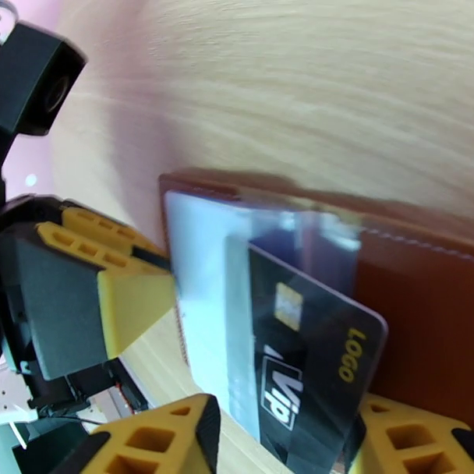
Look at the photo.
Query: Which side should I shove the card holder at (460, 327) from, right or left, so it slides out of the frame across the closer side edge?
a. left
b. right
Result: a
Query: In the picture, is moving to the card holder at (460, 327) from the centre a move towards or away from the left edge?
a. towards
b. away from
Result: b
